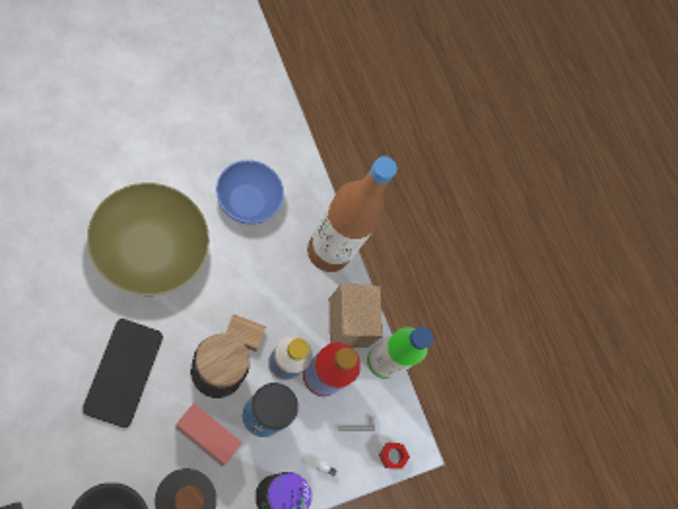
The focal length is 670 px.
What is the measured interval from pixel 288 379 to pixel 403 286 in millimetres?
926

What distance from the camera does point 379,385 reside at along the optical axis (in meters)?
1.090

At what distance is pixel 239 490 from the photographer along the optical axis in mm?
977

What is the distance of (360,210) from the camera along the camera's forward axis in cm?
94.5

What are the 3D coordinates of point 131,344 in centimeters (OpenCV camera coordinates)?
(-32.1, 13.9, 100.3)

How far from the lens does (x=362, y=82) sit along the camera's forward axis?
2133mm

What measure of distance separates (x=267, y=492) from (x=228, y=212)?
0.446 meters

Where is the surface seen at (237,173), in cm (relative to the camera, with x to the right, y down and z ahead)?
(-17.2, -13.6, 113.8)

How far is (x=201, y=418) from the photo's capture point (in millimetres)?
940

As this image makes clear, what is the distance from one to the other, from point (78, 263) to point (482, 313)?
1.243m

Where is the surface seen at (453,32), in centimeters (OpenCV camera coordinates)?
(35.9, -70.8, 228.5)

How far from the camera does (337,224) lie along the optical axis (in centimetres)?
98.4

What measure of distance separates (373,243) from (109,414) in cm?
111.7

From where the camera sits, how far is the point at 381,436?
1062 mm

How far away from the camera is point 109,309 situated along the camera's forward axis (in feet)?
3.351

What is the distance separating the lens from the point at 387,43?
7.238 feet

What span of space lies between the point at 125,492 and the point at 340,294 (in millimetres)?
435
